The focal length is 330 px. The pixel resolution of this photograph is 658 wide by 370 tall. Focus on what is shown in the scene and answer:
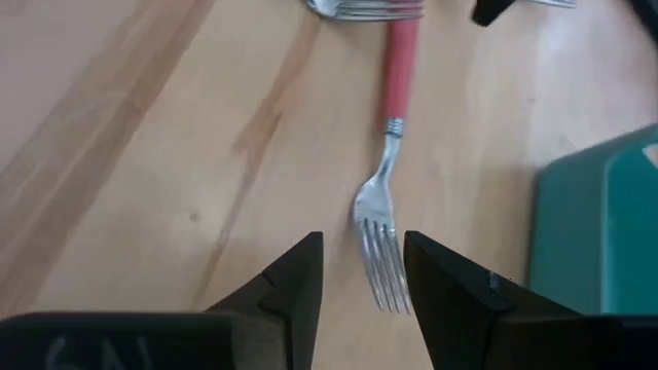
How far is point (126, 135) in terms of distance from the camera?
0.119 metres

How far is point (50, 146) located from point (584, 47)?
0.447 meters

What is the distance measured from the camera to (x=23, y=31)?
0.357 ft

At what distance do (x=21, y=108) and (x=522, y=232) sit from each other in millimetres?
270

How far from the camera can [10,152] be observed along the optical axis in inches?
3.99

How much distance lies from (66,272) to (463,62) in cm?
24.4

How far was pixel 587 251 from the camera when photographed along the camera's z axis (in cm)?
19.8

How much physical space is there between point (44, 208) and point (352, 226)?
116 mm

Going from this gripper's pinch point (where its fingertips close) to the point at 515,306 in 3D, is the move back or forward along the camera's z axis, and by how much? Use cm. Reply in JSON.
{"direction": "back", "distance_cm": 5.0}

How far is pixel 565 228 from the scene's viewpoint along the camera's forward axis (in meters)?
0.213

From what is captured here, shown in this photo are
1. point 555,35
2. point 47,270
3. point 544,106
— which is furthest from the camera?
point 555,35

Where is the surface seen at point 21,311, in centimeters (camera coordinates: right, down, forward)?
(-9.1, 3.7, 9.6)

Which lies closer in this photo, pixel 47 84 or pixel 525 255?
pixel 47 84

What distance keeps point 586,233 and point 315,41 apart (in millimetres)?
196

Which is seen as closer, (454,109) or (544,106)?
(454,109)

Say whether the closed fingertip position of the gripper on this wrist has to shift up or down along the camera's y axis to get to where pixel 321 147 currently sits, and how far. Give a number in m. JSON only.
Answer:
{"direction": "up", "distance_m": 0.037}

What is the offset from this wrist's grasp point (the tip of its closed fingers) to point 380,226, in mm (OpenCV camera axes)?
(14, 2, 59)

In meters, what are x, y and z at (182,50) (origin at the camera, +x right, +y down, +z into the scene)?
(-0.061, -0.055, 0.134)

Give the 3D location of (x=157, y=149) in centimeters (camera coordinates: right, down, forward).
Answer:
(-6.5, -1.3, 12.3)

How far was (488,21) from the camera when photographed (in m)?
0.120

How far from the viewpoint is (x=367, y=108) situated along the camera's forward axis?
7.06 inches

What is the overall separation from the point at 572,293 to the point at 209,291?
0.677 feet

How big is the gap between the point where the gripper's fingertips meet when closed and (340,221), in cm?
4.9

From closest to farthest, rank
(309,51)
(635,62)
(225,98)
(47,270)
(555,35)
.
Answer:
(47,270), (225,98), (309,51), (555,35), (635,62)

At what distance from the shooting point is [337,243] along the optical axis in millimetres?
155

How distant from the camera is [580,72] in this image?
327 millimetres

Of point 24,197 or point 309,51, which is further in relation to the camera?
point 309,51
